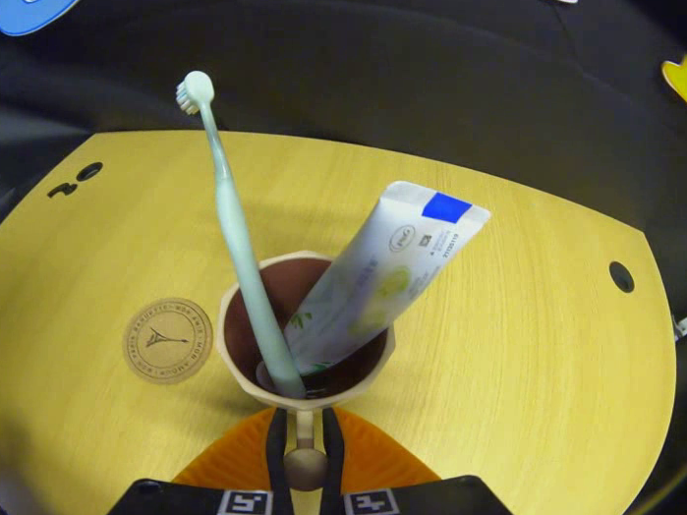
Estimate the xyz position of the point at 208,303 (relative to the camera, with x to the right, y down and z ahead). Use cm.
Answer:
(-12.4, 4.8, 26.9)

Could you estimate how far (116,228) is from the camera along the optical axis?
0.323m

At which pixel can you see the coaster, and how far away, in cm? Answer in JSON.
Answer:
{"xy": [167, 341], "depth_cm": 24.1}

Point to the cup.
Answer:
(360, 381)

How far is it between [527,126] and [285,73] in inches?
11.37

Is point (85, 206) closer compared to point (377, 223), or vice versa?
point (377, 223)

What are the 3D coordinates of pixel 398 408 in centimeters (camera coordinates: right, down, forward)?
(4.7, 13.4, 22.0)

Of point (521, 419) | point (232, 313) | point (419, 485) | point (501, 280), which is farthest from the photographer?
point (501, 280)

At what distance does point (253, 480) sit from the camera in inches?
2.79

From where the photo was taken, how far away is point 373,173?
1.300 feet

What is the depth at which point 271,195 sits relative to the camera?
364 millimetres

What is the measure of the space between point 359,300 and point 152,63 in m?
0.446

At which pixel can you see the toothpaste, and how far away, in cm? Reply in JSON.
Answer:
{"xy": [384, 274], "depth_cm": 10.2}

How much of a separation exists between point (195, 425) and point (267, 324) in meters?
0.156

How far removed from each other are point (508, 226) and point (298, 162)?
0.941ft

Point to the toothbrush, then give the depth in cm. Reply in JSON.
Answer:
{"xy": [241, 239], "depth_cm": 13.0}

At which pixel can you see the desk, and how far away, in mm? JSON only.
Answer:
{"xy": [536, 376], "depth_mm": 234}

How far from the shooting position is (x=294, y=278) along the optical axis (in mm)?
152

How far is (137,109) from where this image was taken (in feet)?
1.287

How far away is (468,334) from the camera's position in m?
0.261

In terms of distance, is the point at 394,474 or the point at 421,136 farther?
the point at 421,136

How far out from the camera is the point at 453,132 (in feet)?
1.118
